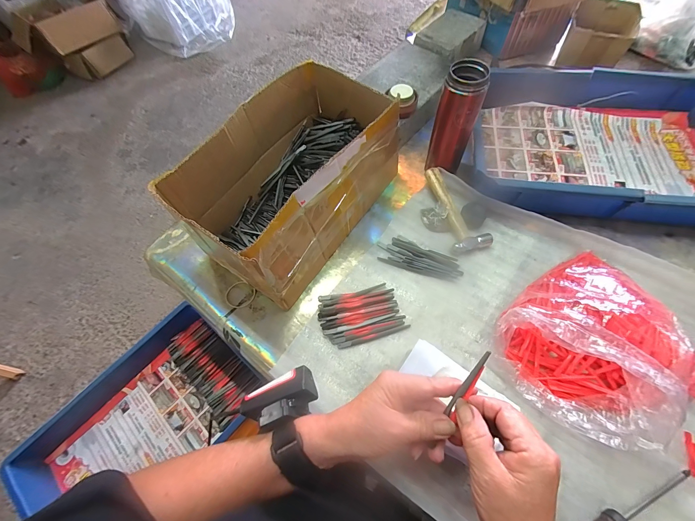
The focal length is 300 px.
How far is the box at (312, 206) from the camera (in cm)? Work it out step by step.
Edge pixels: (357, 80), (213, 261)
Real size across the view ~ 34.9 cm
Size in pixels = sqrt((357 - 213)**2 + (261 - 80)**2) = 231 px
Distance = focal length * real size / size in pixels = 300 * 34.9 / 231 = 45.3 cm
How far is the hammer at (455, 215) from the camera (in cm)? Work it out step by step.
Edge pixels: (436, 167), (468, 253)
Real size across the view ~ 14.8 cm
Size in pixels = sqrt((468 - 436)**2 + (253 - 167)**2) = 92 px
Distance = focal length * real size / size in pixels = 300 * 14.8 / 92 = 48.3 cm
